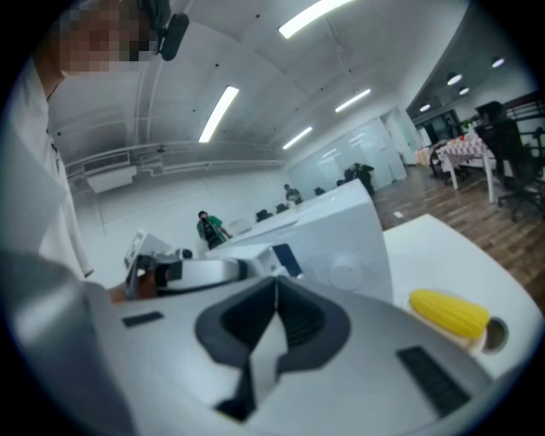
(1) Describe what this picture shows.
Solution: A wide-angle view from a gripper in a bright white room, with a yellow corn-shaped object on a white surface, people nearby and in the background, and a covered table with office chairs on a wooden floor.
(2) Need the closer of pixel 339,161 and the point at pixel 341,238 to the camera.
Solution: point at pixel 341,238
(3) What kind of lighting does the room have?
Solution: Bright, long ceiling lights
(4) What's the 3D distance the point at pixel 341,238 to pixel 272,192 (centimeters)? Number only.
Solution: 485
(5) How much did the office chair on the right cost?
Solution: The photo can't tell us that.
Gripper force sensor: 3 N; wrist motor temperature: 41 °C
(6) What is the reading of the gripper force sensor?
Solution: 3 N
